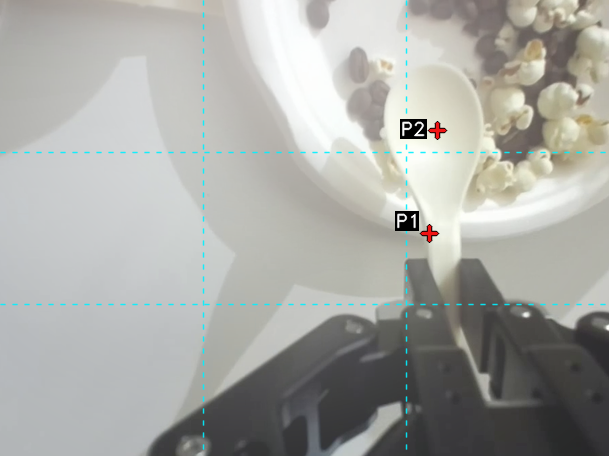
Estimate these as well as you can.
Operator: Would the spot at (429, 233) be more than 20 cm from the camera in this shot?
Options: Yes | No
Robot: No
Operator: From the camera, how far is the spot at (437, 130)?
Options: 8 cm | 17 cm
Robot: 17 cm
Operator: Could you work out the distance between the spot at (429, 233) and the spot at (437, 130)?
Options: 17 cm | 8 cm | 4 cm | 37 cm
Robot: 4 cm
